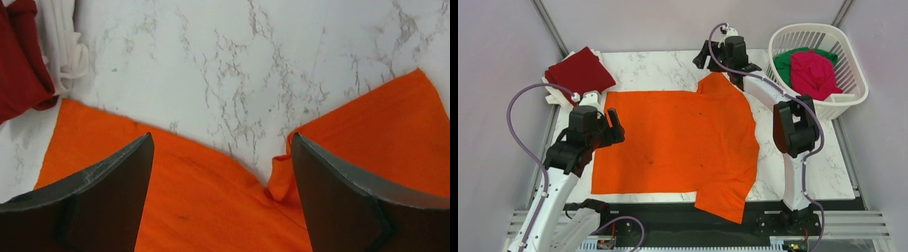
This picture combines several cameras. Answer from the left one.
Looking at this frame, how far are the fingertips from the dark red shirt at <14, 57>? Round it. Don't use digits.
thirty-nine centimetres

